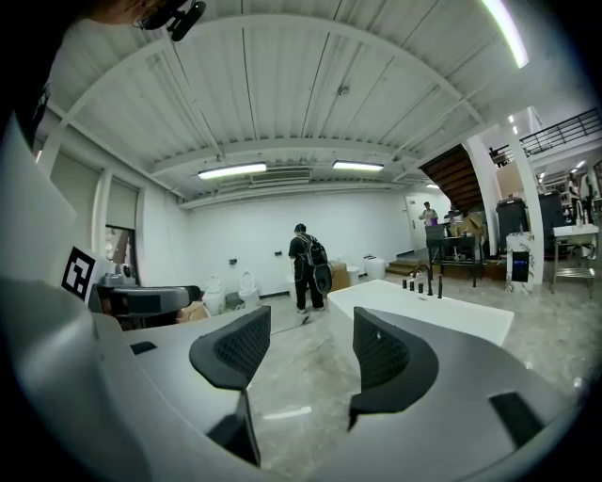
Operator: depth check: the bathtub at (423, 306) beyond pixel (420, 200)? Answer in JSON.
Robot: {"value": false}
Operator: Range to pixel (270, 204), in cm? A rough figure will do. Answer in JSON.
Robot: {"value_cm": 356}
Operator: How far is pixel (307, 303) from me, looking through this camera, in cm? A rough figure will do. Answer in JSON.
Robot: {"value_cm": 268}
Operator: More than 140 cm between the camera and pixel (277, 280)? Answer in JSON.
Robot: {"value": true}
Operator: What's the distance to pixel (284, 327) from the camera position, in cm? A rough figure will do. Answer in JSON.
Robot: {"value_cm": 193}
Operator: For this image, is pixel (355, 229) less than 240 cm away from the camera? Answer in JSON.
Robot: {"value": false}
